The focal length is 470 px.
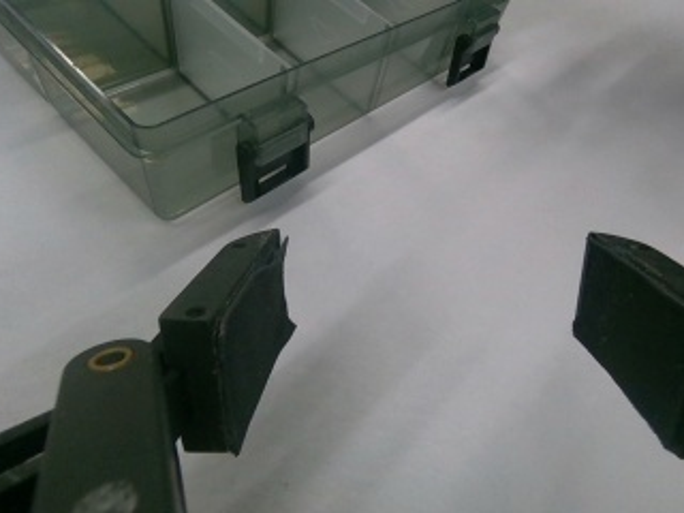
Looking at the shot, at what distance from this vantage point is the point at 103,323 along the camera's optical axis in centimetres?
13.3

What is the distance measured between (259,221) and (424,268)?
59 mm

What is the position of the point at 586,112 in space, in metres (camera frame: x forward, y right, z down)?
(0.233, 0.129, -0.076)

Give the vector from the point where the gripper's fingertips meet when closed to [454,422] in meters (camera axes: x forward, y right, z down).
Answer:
(0.023, 0.013, 0.047)

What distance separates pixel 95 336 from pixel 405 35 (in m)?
0.143

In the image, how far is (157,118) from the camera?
178 millimetres

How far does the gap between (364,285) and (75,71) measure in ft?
0.326

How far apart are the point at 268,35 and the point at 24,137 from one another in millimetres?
107

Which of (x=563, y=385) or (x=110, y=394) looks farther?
(x=563, y=385)

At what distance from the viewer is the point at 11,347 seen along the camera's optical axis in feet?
0.416

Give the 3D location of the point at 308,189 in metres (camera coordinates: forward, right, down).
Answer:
(0.172, -0.012, -0.025)

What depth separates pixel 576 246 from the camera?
0.588ft

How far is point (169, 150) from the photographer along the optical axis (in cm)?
12.7

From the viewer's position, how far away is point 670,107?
0.824ft

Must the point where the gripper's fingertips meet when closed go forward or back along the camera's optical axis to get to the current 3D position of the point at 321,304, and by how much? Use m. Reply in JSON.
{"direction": "forward", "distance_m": 0.037}

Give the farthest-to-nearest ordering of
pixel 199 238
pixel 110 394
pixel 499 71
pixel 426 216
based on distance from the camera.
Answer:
pixel 499 71
pixel 426 216
pixel 199 238
pixel 110 394

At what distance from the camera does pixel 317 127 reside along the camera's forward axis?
17.5cm

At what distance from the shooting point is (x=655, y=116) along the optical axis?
0.797 feet

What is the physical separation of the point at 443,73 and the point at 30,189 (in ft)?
0.581

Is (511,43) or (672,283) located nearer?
(672,283)

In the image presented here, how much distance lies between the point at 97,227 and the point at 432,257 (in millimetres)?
109

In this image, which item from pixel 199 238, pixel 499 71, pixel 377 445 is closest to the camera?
pixel 377 445

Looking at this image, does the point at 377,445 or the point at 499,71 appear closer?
the point at 377,445

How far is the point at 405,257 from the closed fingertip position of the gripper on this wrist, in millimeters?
52

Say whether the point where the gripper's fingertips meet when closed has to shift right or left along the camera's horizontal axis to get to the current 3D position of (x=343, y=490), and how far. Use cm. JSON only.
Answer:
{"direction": "left", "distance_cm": 2.0}

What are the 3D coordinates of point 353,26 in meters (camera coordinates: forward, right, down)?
(0.178, 0.005, -0.088)

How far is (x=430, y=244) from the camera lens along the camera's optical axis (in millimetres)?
167
